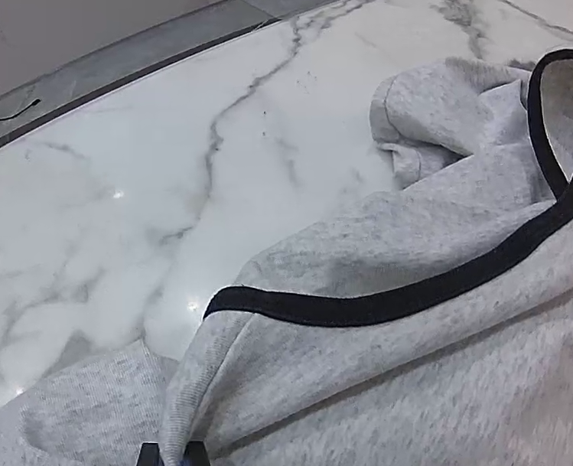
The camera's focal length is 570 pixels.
I want to know how far the point at (198, 55) is from the camera. Tell me briefly. About 17.6 inches.
Measure the straight-line distance from the point at (29, 34) to the point at (88, 224). Tell me briefly. Roughly 44.3 inches.
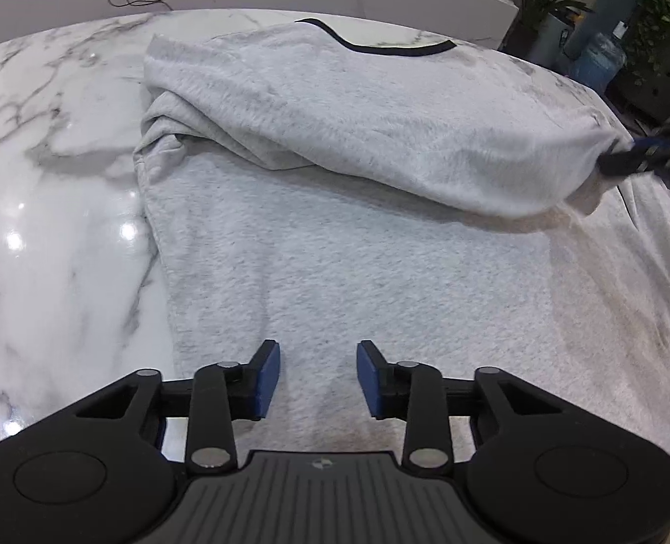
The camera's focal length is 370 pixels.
I want to know how far the point at (80, 12) is from the camera. Tell me briefly. About 33.6 inches.
Measure the straight-line distance from the point at (242, 356) to the point at (569, 382). Tell me briefly. Roughly 8.1 inches.
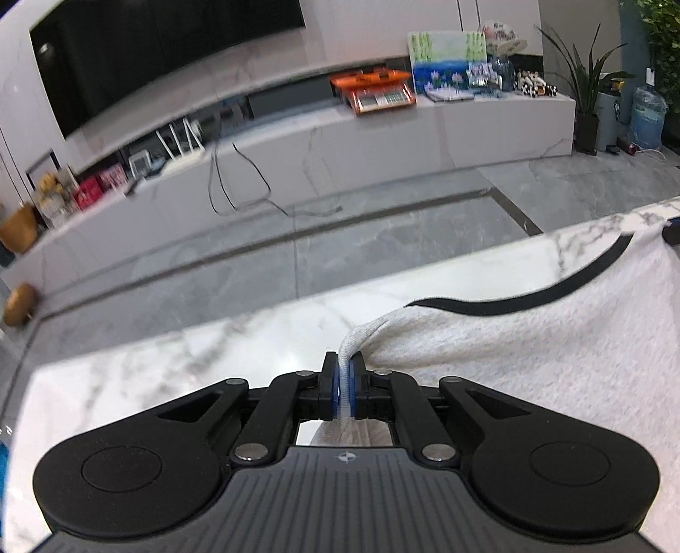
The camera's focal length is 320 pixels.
I want to know how far the point at (376, 239) is from the camera. Tell me briefly. About 39.4 inches.
Measure the straight-line distance from the point at (500, 294) to the point at (350, 297). Tell me briefly. Roughly 5.2 inches.
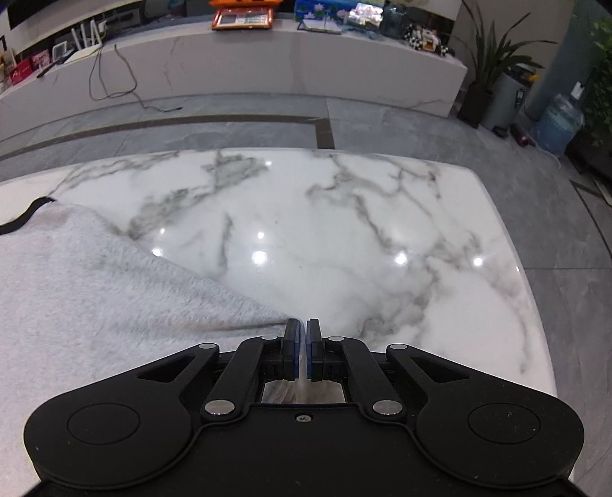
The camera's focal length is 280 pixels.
I want to know how far the point at (181, 43) is from the camera. Tell me briefly. About 32.3 inches.
Measure the straight-line distance from the point at (295, 188) to the point at (181, 43). Tell me briefly. Roughly 43.2 inches.
